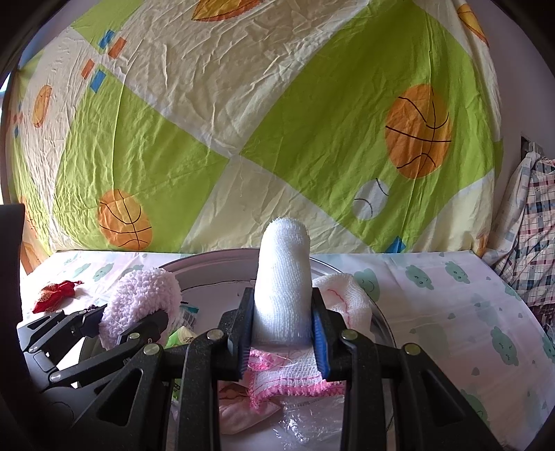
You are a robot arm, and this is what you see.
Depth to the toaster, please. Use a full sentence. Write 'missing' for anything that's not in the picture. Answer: missing
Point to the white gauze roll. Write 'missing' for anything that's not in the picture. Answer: (x=283, y=277)
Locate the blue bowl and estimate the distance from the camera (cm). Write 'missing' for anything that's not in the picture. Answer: missing
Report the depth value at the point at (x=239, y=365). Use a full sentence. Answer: Judging by eye, the point at (x=239, y=365) is 6.6 centimetres from the camera.
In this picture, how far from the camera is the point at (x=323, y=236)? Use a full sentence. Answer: The point at (x=323, y=236) sits 35.5 centimetres from the camera.
